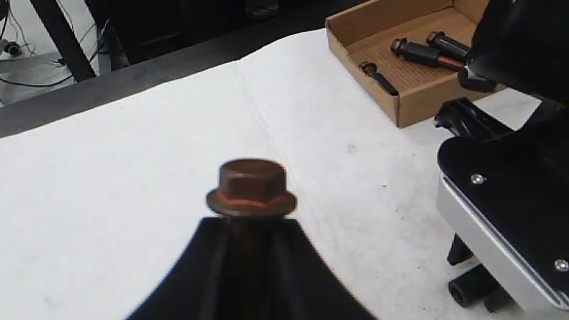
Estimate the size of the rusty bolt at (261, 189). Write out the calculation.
Real span ≈ 1.6 cm
Opposite edges: (215, 189), (286, 189)
Span in pixels = 286 - 215 = 71 px
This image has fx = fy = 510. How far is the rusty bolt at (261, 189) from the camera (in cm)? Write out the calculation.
Depth = focal length × real span / span in pixels = 510 × 1.6 / 71 = 11.5 cm
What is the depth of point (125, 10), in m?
1.67
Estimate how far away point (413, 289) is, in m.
0.34
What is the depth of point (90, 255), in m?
0.42
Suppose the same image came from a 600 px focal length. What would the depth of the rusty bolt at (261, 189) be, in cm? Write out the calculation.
Depth = focal length × real span / span in pixels = 600 × 1.6 / 71 = 13.5 cm
